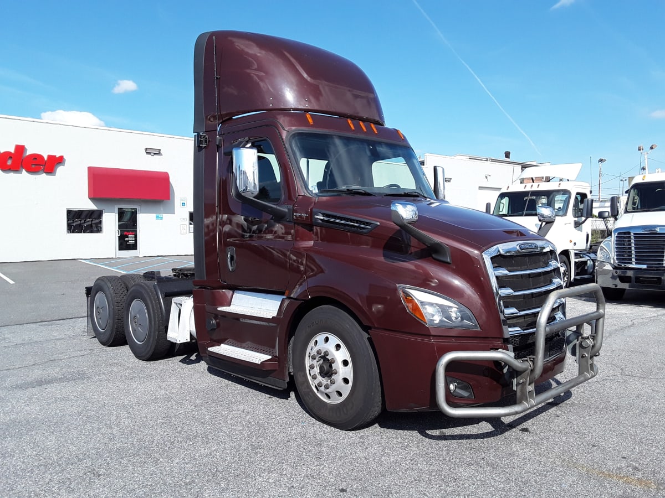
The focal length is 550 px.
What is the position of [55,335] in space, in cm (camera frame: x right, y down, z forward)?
(-409, 128, 815)

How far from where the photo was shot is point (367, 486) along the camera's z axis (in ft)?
11.1

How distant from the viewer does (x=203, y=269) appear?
557cm

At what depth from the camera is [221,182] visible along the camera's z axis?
5344mm

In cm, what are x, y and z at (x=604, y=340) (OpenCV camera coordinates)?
(376, 126, 763)

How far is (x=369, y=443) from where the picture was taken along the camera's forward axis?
4027 millimetres

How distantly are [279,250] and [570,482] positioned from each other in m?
2.72

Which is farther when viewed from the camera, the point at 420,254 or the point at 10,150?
the point at 10,150

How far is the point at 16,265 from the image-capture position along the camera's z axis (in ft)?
66.7

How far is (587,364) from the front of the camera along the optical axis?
4379 millimetres

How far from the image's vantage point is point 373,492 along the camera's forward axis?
3.31 metres

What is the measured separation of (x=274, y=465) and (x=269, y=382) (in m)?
1.15

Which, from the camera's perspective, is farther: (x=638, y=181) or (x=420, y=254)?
(x=638, y=181)

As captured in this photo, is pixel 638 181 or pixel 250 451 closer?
pixel 250 451

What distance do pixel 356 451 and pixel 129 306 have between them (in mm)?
4047

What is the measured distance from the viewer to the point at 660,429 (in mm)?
4293

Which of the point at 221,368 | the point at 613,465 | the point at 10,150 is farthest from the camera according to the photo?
the point at 10,150

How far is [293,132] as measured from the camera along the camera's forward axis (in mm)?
4836

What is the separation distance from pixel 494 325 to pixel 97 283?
586 cm

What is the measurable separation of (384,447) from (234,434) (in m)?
1.16

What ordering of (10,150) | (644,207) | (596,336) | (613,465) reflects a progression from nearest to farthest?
(613,465) < (596,336) < (644,207) < (10,150)

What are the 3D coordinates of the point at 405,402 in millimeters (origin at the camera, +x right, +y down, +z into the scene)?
(512, 1073, 3855)

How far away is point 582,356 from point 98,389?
446cm
